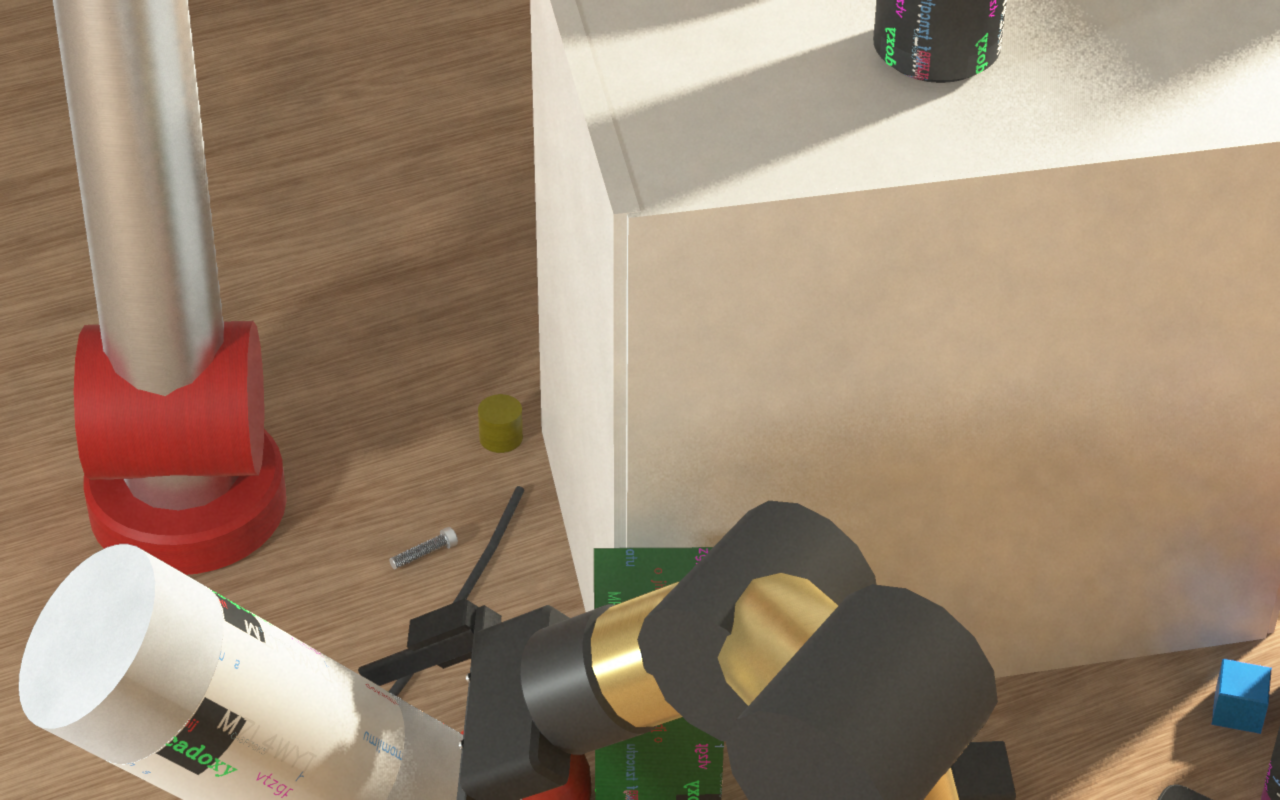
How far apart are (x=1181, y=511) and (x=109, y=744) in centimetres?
65.2

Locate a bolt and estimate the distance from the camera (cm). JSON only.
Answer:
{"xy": [425, 548], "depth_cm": 163.0}

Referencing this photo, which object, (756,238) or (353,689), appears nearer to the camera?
(353,689)

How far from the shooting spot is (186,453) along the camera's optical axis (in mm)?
1569

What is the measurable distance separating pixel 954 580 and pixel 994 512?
5.5 centimetres

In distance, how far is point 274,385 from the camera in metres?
1.752

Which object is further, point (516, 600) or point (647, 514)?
point (516, 600)

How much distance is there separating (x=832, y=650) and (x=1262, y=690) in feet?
2.078

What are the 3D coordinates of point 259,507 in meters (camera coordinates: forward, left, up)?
(1.622, 0.234, -0.066)

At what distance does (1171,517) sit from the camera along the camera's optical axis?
59.05 inches

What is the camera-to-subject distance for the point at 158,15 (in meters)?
1.422

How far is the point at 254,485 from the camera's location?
1633 millimetres

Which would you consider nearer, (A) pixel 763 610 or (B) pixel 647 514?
(A) pixel 763 610

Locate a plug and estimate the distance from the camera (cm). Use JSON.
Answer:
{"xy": [984, 772], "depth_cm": 148.6}

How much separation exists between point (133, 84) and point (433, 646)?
39.6cm

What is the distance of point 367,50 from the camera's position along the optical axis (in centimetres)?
203.2

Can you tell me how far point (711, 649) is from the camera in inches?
42.20

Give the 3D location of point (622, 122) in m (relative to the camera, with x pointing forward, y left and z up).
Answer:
(1.330, 0.009, 0.140)

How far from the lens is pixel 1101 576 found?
152.3cm
